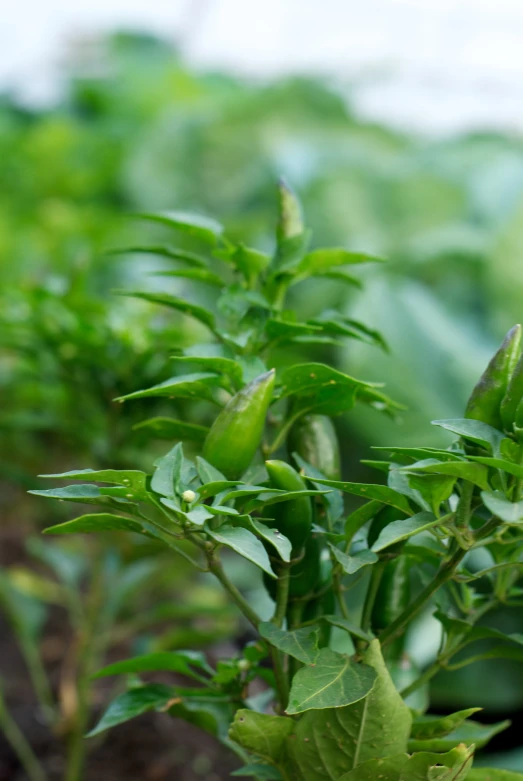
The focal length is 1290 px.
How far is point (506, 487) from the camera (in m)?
0.54
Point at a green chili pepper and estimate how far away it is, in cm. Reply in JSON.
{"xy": [239, 428], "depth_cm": 57.2}
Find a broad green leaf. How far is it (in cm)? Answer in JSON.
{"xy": [160, 664], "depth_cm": 65.8}
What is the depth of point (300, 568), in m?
0.61
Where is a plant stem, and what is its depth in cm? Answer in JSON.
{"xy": [422, 598], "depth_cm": 58.9}
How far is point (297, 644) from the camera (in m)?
0.57
